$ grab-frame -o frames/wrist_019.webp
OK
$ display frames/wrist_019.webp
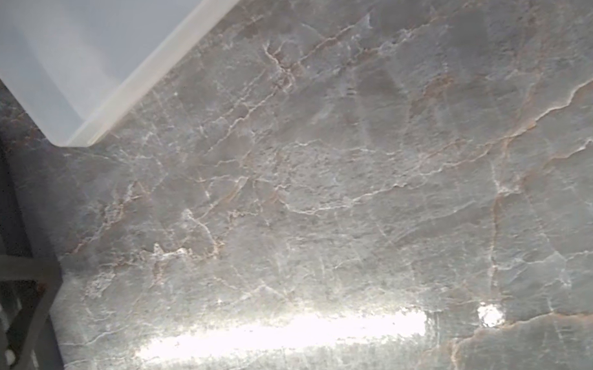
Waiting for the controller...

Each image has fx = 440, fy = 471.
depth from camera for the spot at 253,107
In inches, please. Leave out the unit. 8.4
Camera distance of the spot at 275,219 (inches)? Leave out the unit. 8.6
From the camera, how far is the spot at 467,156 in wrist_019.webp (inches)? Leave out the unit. 8.0
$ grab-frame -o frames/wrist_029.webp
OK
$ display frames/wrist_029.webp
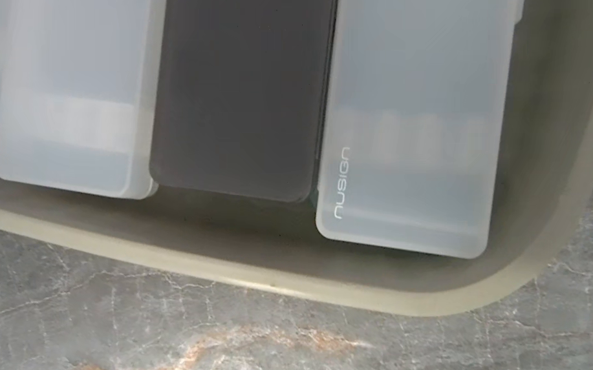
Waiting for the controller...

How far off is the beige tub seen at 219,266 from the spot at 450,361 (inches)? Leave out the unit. 5.0
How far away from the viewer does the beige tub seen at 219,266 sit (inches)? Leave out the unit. 6.6
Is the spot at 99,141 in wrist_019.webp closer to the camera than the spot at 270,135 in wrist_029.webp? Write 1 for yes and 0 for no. 0
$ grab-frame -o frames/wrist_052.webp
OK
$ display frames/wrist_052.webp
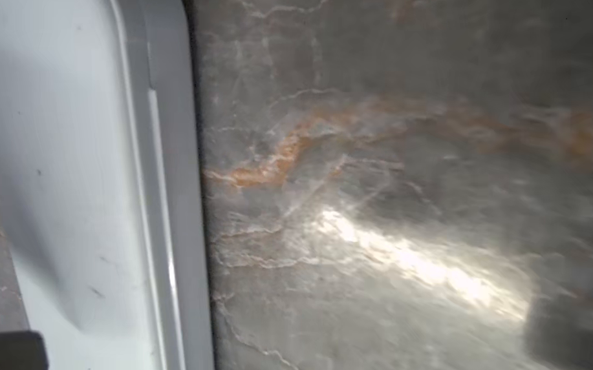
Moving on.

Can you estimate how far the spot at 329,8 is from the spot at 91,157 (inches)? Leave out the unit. 3.0
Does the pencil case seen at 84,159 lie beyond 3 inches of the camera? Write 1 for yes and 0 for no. 1
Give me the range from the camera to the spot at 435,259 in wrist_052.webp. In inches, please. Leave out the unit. 4.4
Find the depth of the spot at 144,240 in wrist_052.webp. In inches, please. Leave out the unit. 5.1
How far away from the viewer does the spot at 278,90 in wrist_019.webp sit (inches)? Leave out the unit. 8.3
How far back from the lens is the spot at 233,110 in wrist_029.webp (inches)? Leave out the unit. 7.0
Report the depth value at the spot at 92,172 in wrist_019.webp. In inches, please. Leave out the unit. 9.0
